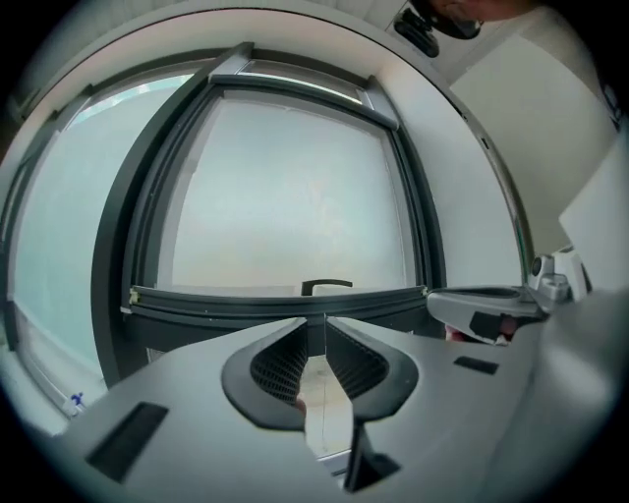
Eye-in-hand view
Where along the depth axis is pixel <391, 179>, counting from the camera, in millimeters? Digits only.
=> 573
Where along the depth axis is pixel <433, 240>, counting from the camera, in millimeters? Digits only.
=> 434
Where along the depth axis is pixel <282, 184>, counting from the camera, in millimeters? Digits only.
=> 415
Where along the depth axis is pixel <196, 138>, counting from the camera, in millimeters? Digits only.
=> 335
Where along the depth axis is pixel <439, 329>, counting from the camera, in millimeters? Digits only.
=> 377
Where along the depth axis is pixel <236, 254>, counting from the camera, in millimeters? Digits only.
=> 340
